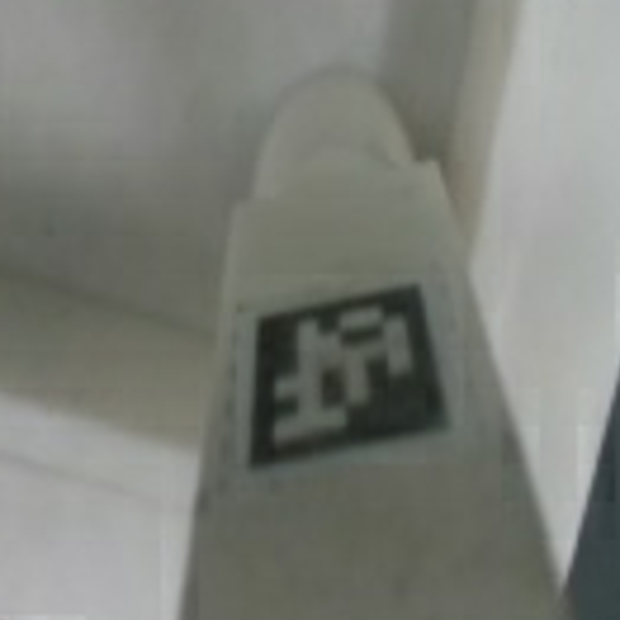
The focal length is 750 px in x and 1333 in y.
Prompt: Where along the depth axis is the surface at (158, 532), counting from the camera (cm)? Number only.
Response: 13.3

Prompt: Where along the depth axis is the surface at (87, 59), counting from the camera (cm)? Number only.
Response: 14.0

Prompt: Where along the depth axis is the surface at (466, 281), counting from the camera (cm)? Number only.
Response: 9.2

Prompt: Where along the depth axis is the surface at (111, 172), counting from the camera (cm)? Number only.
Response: 14.5

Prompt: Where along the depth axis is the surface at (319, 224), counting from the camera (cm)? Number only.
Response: 10.7

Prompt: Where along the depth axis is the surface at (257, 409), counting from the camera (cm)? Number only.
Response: 8.2

